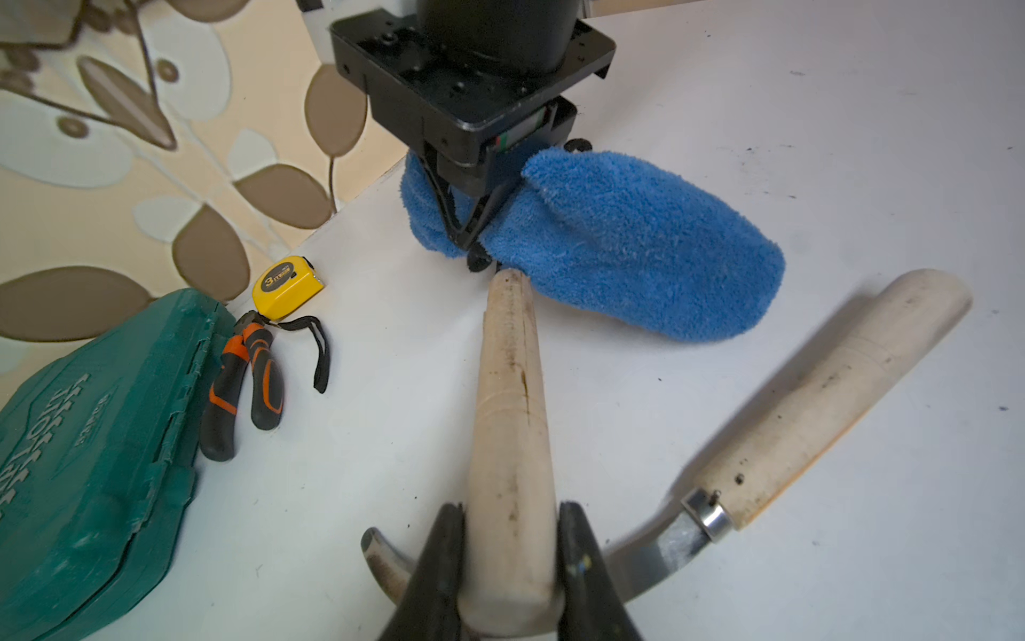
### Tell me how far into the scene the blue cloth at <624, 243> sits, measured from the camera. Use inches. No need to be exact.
approx. 6in

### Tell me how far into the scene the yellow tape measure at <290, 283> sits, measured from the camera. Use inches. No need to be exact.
approx. 13in

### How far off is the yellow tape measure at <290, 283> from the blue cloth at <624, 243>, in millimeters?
approx. 307mm

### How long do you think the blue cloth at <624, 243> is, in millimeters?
approx. 121mm

